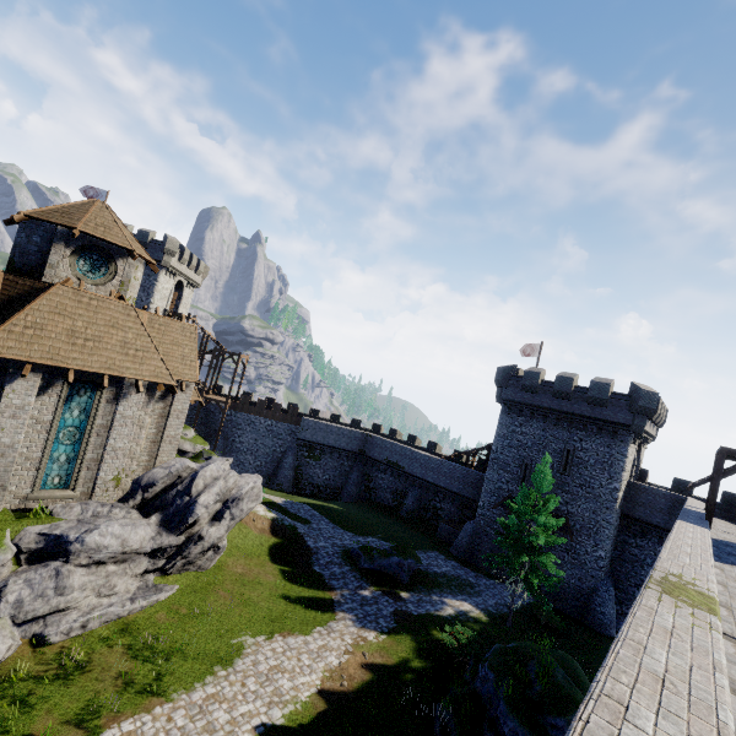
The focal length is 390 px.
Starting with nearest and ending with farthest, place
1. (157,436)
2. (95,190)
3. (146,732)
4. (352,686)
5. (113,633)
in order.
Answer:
(146,732), (113,633), (352,686), (157,436), (95,190)

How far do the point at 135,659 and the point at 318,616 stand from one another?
28.8 feet

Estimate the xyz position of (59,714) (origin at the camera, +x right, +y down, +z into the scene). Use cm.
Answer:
(-944, 1063, 1211)

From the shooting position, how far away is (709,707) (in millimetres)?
3610

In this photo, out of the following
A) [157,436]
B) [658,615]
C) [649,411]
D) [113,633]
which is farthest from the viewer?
[649,411]

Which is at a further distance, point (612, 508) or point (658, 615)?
point (612, 508)

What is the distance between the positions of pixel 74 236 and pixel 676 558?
966 inches

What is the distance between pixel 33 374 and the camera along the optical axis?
15.2 m

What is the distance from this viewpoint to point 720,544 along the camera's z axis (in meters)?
18.2

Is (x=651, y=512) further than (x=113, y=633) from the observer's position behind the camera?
Yes

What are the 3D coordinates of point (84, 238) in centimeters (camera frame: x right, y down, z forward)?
(-1363, -620, 1888)

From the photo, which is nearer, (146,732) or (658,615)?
(658,615)

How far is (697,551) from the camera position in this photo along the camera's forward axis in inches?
404

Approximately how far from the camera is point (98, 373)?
16527 millimetres

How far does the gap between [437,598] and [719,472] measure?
17134 millimetres

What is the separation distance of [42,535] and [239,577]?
32.5 ft

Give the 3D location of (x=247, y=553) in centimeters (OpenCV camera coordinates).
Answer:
(-725, 1120, 2369)

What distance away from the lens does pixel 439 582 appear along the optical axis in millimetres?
28093

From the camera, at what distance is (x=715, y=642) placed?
5029mm

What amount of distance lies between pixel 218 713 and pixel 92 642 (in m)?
5.43

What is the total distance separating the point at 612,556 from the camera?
30.0m

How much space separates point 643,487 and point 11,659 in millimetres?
36102

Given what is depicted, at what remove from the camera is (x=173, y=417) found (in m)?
22.3
